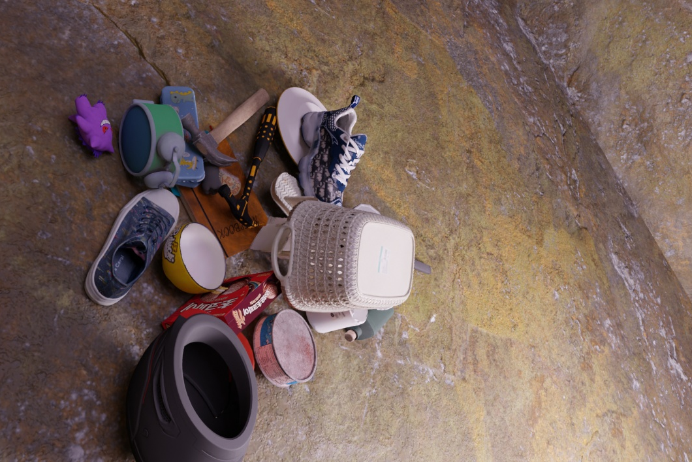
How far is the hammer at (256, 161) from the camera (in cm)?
118.7
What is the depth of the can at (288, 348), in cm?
105.3
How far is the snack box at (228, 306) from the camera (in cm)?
95.2
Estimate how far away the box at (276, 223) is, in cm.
108.5
